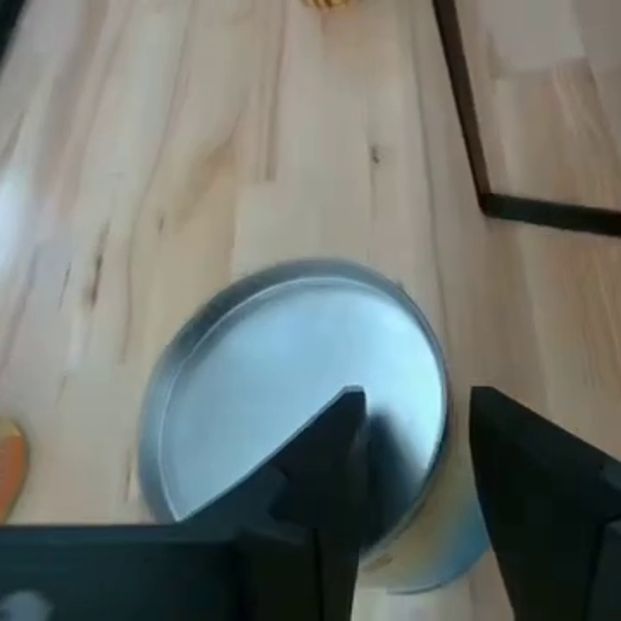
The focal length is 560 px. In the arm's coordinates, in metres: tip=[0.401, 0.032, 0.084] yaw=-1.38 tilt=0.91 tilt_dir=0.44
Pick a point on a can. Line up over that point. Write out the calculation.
Can: pixel (295, 409)
Spot straight below the gripper: (416, 413)
Error right in the picture: about -0.024 m
Error up in the picture: about 0.003 m
Picture right, in the arm's axes = (cos(yaw), sin(yaw)) = (cos(-1.38), sin(-1.38)) = (0.190, -0.982)
Picture up, in the arm's axes = (-sin(yaw), cos(yaw)) = (0.982, 0.190)
Move = error right * picture right + error up * picture up = -0.024 * (0.190, -0.982) + 0.003 * (0.982, 0.190) = (-0.002, 0.024) m
Goal = tip + move = (0.401, 0.032) + (-0.002, 0.024) = (0.399, 0.056) m
Length of the move = sqrt((-0.002)^2 + 0.024^2) = 0.024 m
Lined up before the move (within 0.02 m)? 0.024 >= 0.02, so no
